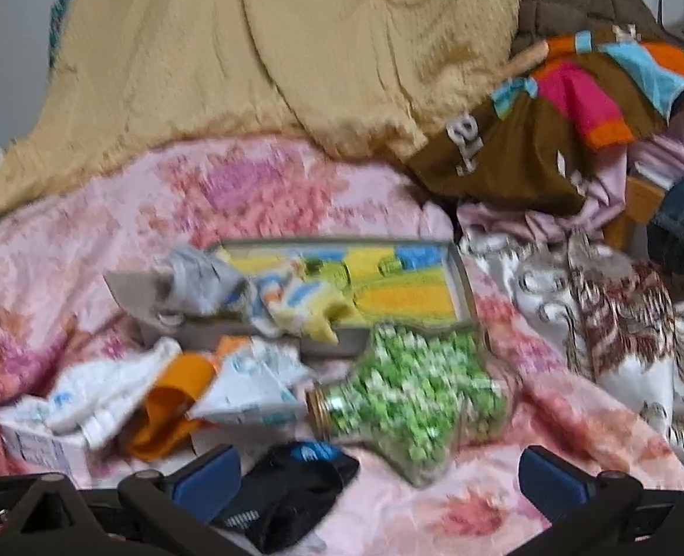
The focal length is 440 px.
Q1. What's the camera depth reading for the surface at (157, 272)?
[A] 32.2 inches
[B] 9.2 inches
[C] 17.2 inches
[D] 60.5 inches
A1. [C]

Q2. Taking depth into account, what's the distance between the surface at (222, 427) and the surface at (580, 432)?
[A] 10.6 inches
[B] 18.6 inches
[C] 6.0 inches
[D] 32.8 inches
A2. [A]

Q3. Which is closer: the surface at (235, 327), the surface at (175, 47)?
[A] the surface at (235, 327)
[B] the surface at (175, 47)
A3. [A]

Q4. Distance from the surface at (157, 272) to the surface at (175, 47)?
[A] 15.1 inches
[B] 8.7 inches
[C] 26.3 inches
A4. [C]

Q5. Does the surface at (148, 248) or the surface at (392, 194) sit farther from the camera?
[A] the surface at (148, 248)
[B] the surface at (392, 194)
A5. [B]

